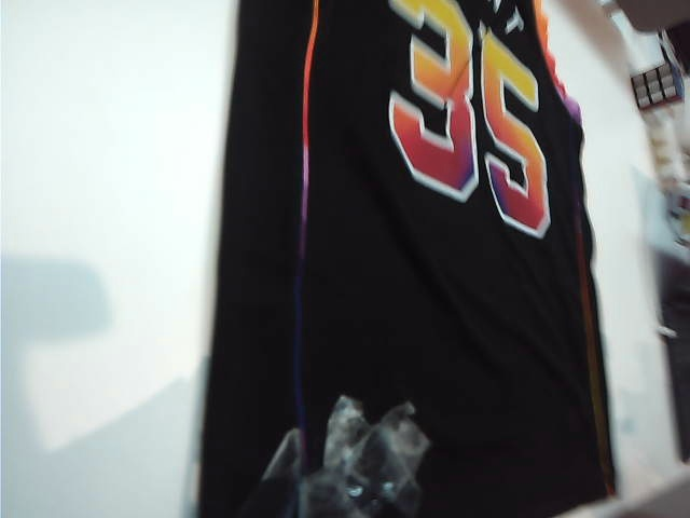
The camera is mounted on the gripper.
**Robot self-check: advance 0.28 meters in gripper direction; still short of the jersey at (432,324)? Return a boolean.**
false

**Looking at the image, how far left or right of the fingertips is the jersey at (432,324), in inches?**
right 2.2 inches

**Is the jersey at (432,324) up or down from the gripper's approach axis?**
down

